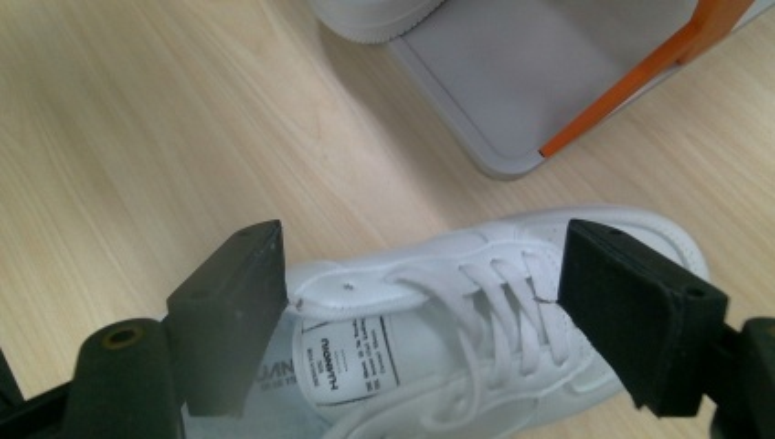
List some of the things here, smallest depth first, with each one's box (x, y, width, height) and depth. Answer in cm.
white sneaker: [287, 207, 420, 232], 14.3 cm
orange plastic part: [539, 0, 214, 157], 15.9 cm
gray plastic tray: [389, 0, 307, 177], 25.5 cm

